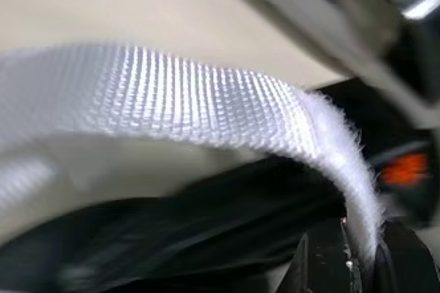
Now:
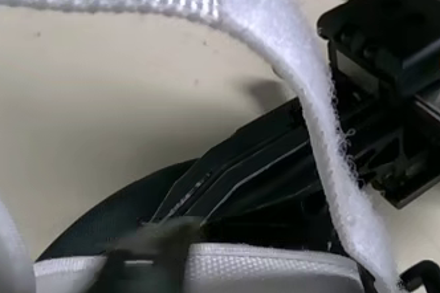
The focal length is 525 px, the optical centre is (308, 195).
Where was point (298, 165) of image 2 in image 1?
[241, 234]
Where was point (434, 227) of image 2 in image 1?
out of view
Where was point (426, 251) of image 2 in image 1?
out of view
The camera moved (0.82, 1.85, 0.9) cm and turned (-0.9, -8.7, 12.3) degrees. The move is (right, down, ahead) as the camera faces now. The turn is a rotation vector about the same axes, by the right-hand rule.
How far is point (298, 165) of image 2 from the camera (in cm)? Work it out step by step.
In image 1: (241, 234)
Lens distortion: small
With the camera's turn undone = (241, 234) rotated by (0.9, 8.7, -12.3) degrees = (329, 230)
Shift in y = 230 - 165 = 65 px
Pixels from centre = 230 - 195 = 35 px
Depth = (focal length · move down - pixels from centre · move ahead) / shift = (525 · 1.85 - 35 · 0.9) / 65 = (971.25 - 31.5) / 65 = 939.75 / 65 = 14.5 cm
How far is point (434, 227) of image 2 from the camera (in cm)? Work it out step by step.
In image 1: out of view, so can't triangulate
Estimated depth ≈ 21.3 cm
